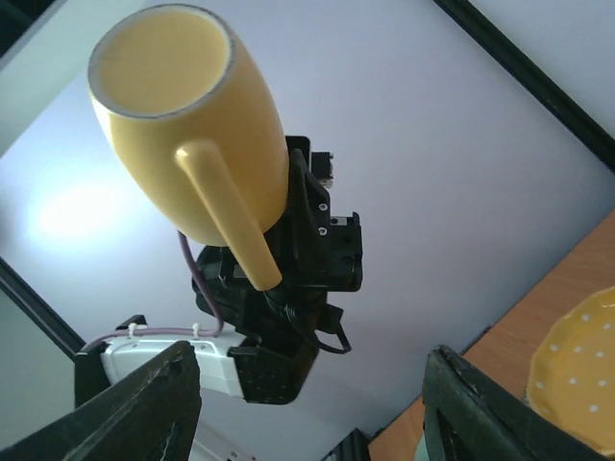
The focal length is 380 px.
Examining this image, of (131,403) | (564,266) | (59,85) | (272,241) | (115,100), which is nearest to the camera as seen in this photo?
(131,403)

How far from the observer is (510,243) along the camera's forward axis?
0.733 m

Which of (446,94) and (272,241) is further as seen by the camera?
(446,94)

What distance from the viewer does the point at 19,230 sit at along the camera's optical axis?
2.520ft

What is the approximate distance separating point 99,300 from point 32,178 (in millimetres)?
286

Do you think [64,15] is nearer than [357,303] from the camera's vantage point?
No

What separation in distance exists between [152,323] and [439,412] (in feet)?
2.528

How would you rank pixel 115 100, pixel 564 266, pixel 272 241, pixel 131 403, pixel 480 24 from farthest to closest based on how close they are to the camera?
1. pixel 480 24
2. pixel 564 266
3. pixel 272 241
4. pixel 115 100
5. pixel 131 403

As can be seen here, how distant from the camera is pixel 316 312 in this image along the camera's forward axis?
325mm

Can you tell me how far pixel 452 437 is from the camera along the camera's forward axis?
79 mm

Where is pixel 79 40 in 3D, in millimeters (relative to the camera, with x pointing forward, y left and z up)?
(824, 505, 416)

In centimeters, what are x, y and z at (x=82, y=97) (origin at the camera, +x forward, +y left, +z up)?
(75.3, 45.5, 26.6)

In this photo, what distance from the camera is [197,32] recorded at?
0.471 ft

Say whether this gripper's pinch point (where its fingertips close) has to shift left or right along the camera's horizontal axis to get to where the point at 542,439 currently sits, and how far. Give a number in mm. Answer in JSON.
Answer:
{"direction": "right", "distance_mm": 32}

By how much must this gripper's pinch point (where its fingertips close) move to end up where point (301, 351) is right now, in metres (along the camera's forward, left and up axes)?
(0.250, 0.007, -0.080)

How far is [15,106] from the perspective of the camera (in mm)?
831

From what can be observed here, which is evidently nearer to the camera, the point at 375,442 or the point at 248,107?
the point at 248,107

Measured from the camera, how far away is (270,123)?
16.8 centimetres

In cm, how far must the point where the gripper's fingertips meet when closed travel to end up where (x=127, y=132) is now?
10.5

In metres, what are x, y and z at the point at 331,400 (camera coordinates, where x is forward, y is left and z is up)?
(0.766, -0.049, -0.351)

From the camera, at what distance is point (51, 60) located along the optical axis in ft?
2.714

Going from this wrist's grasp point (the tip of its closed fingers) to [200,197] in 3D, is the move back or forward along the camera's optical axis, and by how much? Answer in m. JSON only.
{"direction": "forward", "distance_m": 0.058}

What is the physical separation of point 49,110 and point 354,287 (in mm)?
795

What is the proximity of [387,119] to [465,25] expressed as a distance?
8.87 inches

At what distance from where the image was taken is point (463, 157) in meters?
0.735

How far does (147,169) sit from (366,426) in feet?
2.524

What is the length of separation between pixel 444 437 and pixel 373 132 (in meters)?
0.714
